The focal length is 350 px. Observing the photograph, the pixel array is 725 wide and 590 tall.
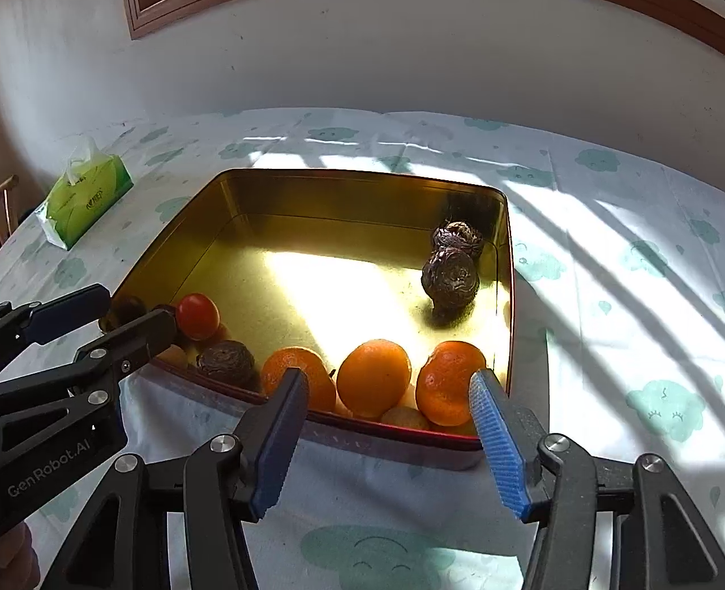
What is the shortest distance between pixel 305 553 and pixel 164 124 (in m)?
0.730

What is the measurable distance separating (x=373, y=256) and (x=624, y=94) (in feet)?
1.696

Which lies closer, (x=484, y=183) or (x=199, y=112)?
(x=484, y=183)

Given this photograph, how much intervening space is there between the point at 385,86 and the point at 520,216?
15.89 inches

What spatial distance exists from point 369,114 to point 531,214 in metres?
0.281

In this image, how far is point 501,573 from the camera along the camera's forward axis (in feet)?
0.376

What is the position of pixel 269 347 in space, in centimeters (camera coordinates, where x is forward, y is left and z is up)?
(21.3, 5.9, -3.3)

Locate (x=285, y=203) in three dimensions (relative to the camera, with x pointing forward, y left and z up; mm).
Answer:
(287, 67, 78)

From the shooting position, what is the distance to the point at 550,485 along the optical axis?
0.061 meters

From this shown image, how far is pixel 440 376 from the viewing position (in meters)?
0.152

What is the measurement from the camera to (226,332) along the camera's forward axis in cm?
22.3

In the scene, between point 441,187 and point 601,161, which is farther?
point 601,161

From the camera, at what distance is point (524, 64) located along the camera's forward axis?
416mm

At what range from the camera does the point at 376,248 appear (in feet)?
0.857

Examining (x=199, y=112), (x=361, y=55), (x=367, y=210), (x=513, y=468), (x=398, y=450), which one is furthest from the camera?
(x=199, y=112)

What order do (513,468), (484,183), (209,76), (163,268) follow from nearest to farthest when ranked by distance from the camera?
(513,468), (163,268), (484,183), (209,76)

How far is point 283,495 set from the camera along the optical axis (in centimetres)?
15.4

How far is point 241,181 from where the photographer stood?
27.7 centimetres

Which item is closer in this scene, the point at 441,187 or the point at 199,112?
the point at 441,187

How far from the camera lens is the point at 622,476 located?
58 millimetres

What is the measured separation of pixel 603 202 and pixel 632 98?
303mm

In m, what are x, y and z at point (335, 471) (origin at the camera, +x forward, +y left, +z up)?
(0.161, 0.015, -0.089)

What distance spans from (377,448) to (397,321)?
0.082m
